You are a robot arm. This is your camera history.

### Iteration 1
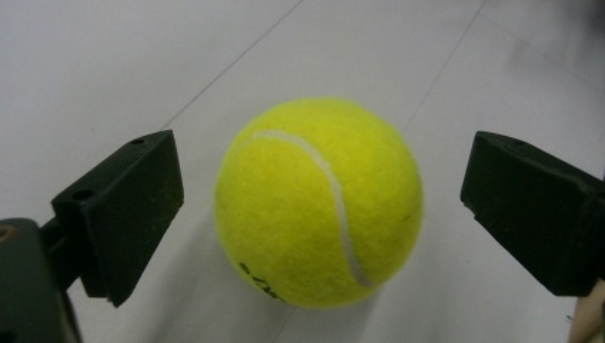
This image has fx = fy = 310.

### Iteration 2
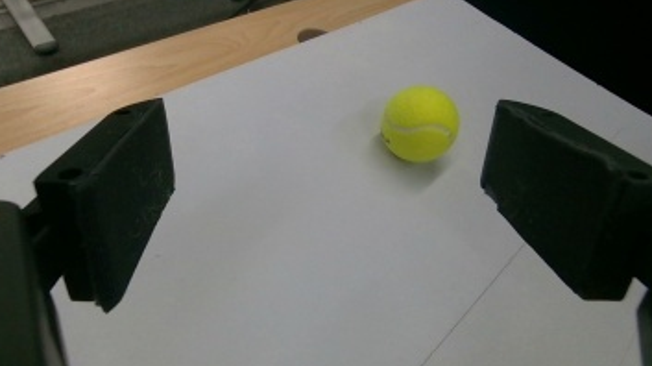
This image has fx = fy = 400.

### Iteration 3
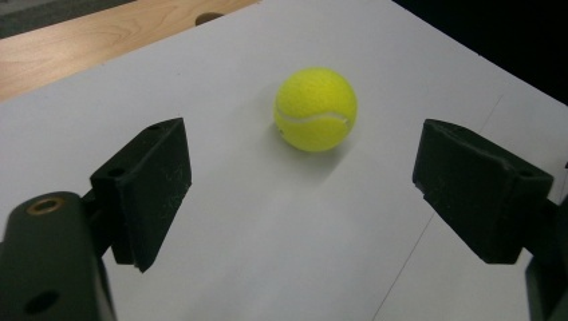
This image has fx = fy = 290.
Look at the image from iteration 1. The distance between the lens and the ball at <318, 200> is 7.2 cm.
